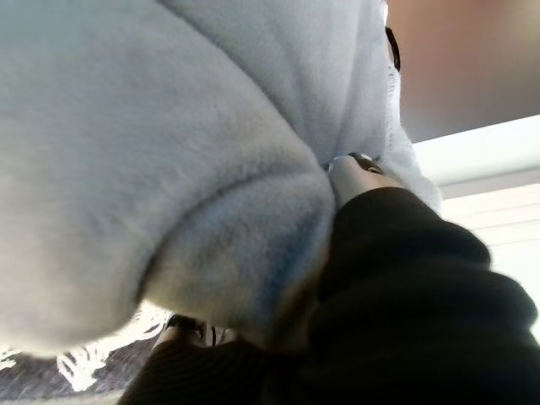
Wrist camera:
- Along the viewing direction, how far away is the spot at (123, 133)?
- about 6.0 cm
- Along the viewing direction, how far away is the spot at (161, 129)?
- about 6.2 cm
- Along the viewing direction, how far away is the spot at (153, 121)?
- about 6.2 cm
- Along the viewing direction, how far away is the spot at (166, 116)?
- about 6.2 cm
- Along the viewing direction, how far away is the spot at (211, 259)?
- about 6.4 cm
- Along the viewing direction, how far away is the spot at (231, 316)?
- about 6.6 cm
